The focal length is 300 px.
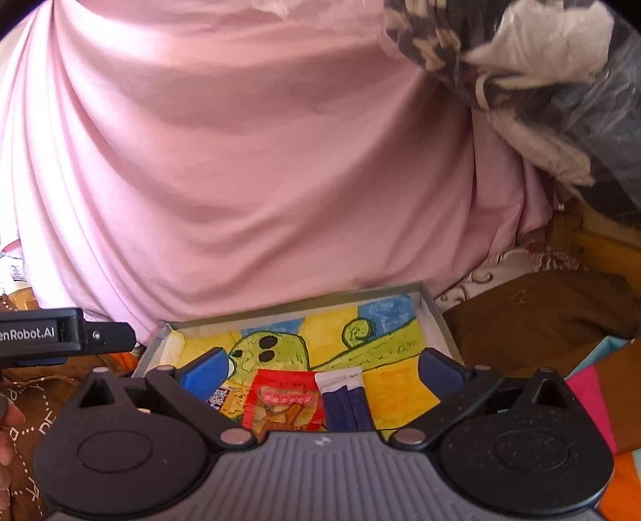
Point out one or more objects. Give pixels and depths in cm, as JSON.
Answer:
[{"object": "navy-blue sachet", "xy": [347, 405], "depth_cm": 22.2}, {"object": "shallow grey box", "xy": [435, 317], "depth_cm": 28.6}, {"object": "red packet", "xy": [287, 401], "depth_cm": 25.6}]

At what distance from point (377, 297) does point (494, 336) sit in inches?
5.95

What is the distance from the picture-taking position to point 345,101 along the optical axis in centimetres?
33.4

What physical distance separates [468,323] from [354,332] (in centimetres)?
12.8

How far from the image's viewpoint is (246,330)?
37.4cm

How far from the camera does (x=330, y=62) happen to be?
0.304 m

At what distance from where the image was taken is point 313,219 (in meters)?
0.339

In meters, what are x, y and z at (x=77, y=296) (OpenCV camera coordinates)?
(-0.404, 0.030, 0.361)

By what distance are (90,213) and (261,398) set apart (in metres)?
0.376

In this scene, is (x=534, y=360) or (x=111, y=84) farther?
(x=111, y=84)

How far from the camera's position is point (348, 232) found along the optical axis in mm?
348

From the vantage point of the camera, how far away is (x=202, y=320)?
37.0cm

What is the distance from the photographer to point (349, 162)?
322mm

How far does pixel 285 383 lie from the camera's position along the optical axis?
0.904 feet

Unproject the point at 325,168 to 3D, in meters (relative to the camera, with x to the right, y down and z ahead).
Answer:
(0.002, -0.128, 0.328)

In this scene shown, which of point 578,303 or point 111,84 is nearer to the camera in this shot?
point 578,303

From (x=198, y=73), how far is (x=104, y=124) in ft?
0.555

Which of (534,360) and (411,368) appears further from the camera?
(411,368)
